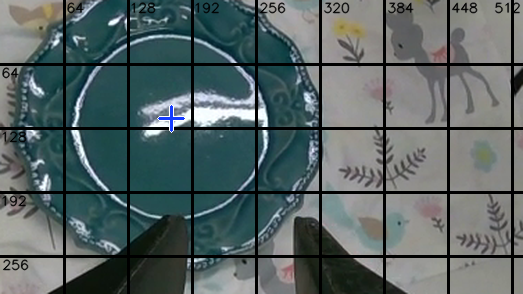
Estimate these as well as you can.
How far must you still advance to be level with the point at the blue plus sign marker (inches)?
Projected onto the approach axis, the distance from the fingertips to the point at the blue plus sign marker comes to 7.2 inches.
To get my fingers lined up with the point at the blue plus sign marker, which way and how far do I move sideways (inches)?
For the fingers to line up with the point at the blue plus sign marker, the hand should shift 2.1 inches to the left.
